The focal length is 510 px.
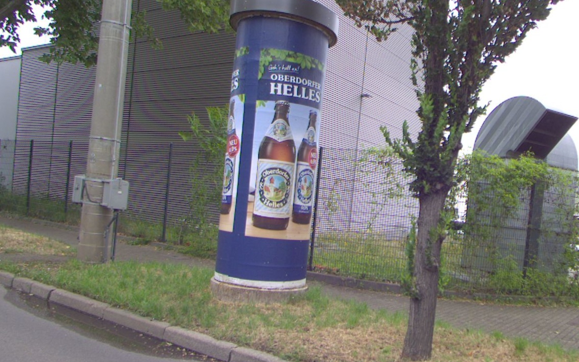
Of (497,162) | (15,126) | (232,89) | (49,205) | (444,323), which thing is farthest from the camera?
(15,126)

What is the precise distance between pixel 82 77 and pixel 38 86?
371 centimetres

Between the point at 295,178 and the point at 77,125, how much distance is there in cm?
1815

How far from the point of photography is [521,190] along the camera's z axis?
967 cm

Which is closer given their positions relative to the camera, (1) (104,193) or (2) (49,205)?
(1) (104,193)

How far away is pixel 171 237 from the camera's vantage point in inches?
580

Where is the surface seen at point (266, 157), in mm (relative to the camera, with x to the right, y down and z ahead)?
(-296, -296, 7182)

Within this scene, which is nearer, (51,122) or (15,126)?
(51,122)

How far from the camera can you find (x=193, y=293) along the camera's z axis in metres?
7.48

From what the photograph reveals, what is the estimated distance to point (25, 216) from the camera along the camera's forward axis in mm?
18938

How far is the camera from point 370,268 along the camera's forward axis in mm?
10691

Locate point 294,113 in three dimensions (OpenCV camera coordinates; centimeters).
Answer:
(9, -91, 730)

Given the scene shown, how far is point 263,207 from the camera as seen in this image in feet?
23.5

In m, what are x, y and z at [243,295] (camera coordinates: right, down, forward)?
(-0.63, 1.53, 7.08)

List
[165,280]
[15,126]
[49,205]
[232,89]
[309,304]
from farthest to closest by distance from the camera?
[15,126], [49,205], [165,280], [232,89], [309,304]

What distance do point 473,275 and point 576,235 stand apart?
2544 millimetres

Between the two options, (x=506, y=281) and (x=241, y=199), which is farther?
(x=506, y=281)

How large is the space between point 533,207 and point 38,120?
74.1 ft

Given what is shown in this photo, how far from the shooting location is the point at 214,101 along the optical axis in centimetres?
1764

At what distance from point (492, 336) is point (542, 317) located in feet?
10.1

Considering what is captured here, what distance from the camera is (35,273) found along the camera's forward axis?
8.72 metres

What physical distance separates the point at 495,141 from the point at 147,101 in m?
13.2

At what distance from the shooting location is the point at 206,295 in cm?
737
